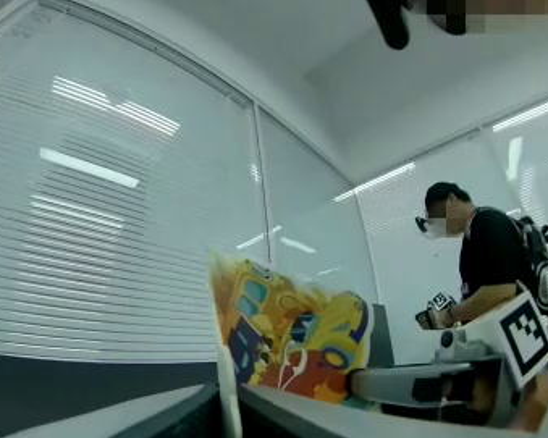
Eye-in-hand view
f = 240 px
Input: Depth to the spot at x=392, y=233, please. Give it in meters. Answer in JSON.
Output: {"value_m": 1.95}
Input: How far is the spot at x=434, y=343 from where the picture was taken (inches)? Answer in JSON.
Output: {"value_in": 58}
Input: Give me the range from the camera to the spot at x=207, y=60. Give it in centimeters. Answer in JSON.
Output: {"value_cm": 125}
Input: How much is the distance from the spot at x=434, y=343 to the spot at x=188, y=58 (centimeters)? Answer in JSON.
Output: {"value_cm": 228}
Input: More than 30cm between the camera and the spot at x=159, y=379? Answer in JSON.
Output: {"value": true}
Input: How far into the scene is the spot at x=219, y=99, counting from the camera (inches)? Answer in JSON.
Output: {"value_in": 48}
